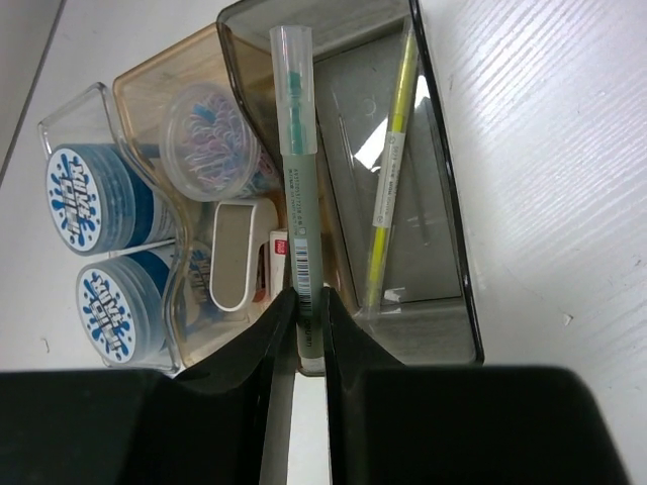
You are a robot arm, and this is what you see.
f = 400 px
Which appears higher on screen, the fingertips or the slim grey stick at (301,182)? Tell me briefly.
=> The slim grey stick at (301,182) is higher in the photo.
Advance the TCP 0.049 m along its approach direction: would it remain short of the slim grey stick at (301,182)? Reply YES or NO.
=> NO.
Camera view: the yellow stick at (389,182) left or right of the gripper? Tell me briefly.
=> The yellow stick at (389,182)? right.
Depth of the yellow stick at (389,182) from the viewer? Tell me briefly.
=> It's 0.214 m away.
